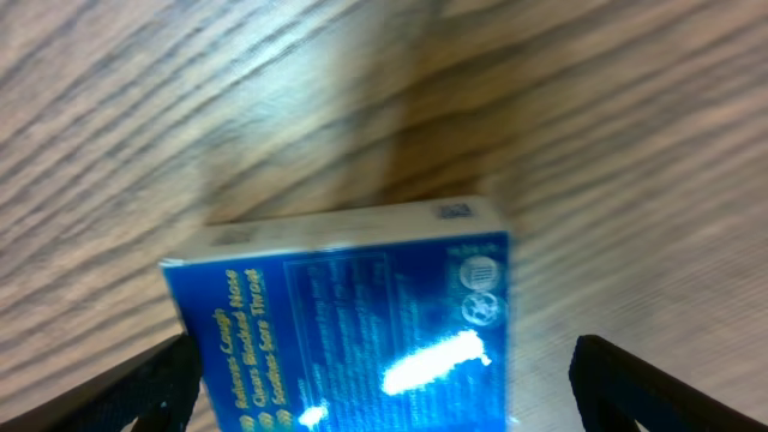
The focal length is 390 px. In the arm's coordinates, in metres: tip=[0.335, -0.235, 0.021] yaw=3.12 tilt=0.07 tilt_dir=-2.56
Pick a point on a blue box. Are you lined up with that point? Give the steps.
Blue box: pixel (345, 310)
Going straight down, the gripper lands at: (379, 357)
Offset right in the picture ~ -0.007 m
Offset up in the picture ~ 0.014 m
Picture right, in the arm's axes = (cos(yaw), sin(yaw)) = (cos(3.12), sin(3.12)) = (-1.000, 0.022)
Picture up, in the arm's axes = (-sin(yaw), cos(yaw)) = (-0.022, -1.000)
Move = offset right * picture right + offset up * picture up = -0.007 * (-1.000, 0.022) + 0.014 * (-0.022, -1.000) = (0.007, -0.014) m
New position = tip + move = (0.335, -0.235) + (0.007, -0.014) = (0.342, -0.249) m
Distance to move = sqrt(0.007**2 + (-0.014)**2) = 0.016 m
Lined up (within 0.02 m)? 0.016 < 0.02, so yes
